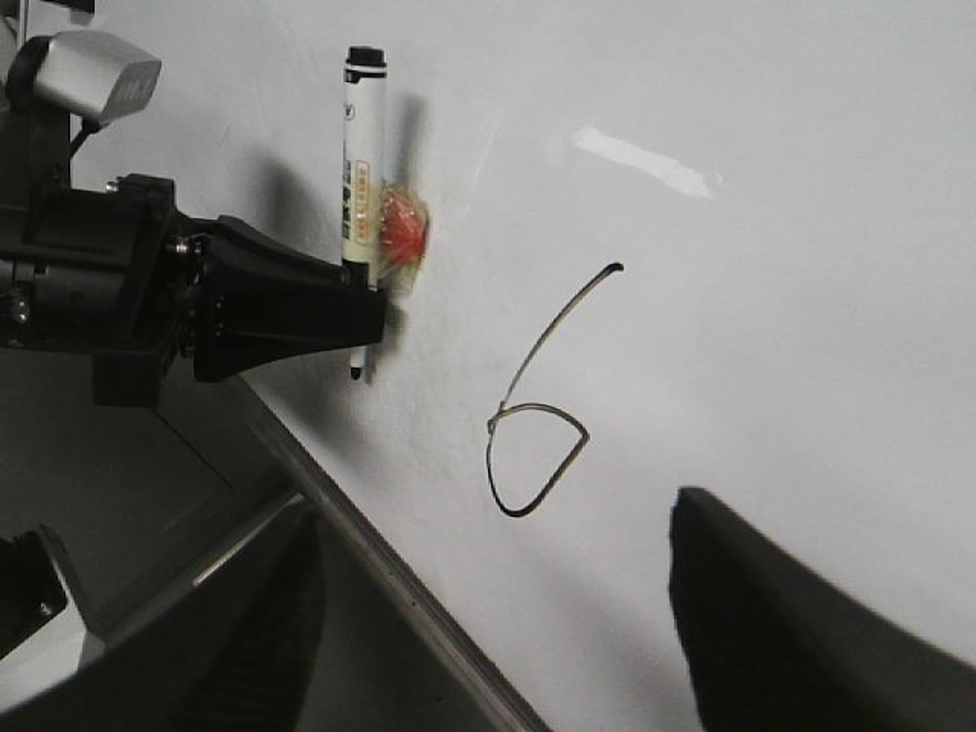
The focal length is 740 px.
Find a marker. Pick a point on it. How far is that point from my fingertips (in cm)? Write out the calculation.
Where the fingertips would meet: pixel (498, 552), depth ≈ 11.7 cm
Marker: pixel (363, 64), depth ≈ 27.4 cm
Ahead = object depth - fingertip depth = 27.4 - 11.7 = 15.7 cm
Right of the fingertips ≈ -4.8 cm
Down from the fingertips ≈ -13.6 cm
Total distance = sqrt(ahead^2 + right^2 + down^2) = sqrt(15.7^2 + (-4.8)^2 + (-13.6)^2) = 21.3 cm
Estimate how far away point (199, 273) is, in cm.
28.5
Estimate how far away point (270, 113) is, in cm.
41.8
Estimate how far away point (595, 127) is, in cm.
24.5
